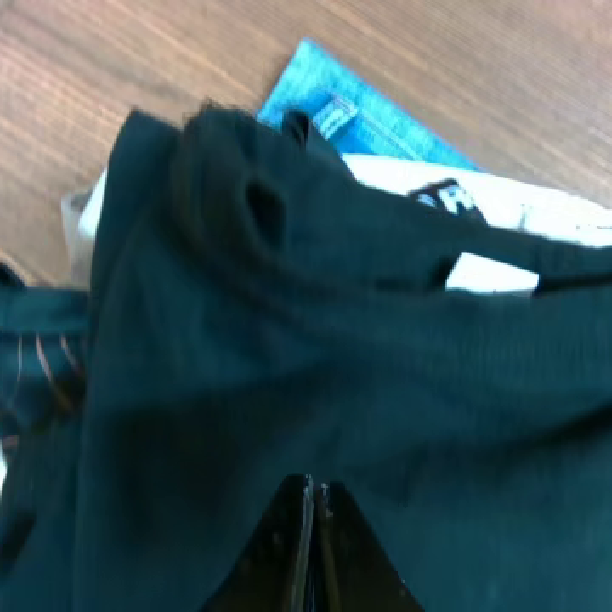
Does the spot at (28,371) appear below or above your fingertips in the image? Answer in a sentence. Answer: In the image, the spot at (28,371) is above the fingertips.
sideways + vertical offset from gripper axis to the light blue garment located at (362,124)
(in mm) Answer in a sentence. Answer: The alignment correction needed for the light blue garment located at (362,124) in the gripper's own frame is 22mm to the right and 33mm up.
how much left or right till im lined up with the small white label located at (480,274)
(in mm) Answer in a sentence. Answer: The horizontal offset in the image from the tool tip to the small white label located at (480,274) is 64mm to the right.
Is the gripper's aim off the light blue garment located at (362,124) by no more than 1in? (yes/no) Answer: no
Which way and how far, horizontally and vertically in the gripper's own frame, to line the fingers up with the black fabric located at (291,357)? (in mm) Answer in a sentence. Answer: Aligning the claw with the black fabric located at (291,357) in the gripper frame takes 9mm to the left and 35mm down.
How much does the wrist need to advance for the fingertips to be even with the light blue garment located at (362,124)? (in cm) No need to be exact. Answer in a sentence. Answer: Projected onto the approach axis, the distance from the fingertips to the light blue garment located at (362,124) comes to 21cm.
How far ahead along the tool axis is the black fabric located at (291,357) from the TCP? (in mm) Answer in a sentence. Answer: Moving straight along its axis, the tool tip reaches the level of the black fabric located at (291,357) after 105mm.
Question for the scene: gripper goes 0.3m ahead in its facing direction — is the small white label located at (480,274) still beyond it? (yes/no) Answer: no
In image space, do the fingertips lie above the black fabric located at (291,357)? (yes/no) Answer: No.
